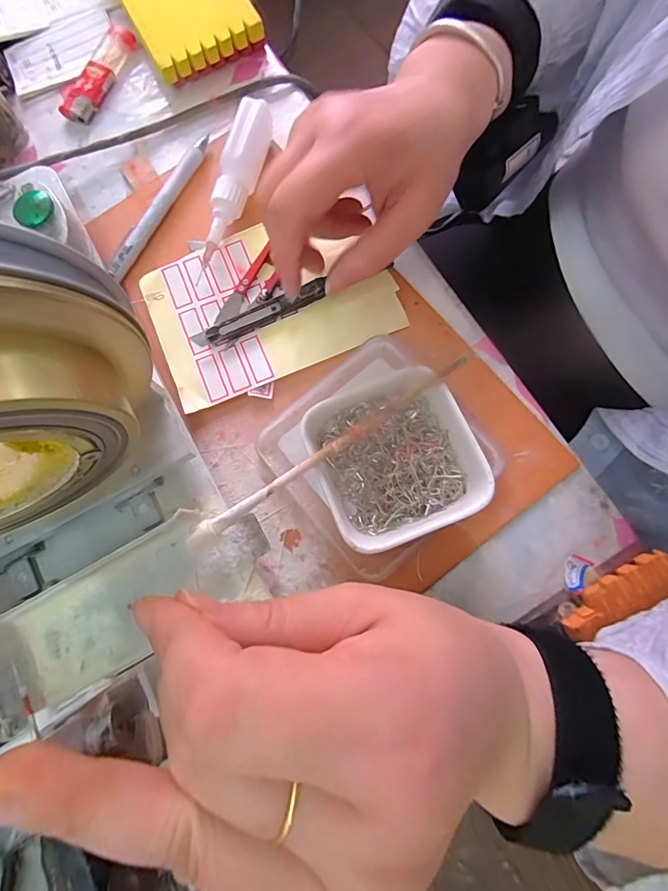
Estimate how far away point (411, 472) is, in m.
0.222
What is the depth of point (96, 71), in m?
0.329
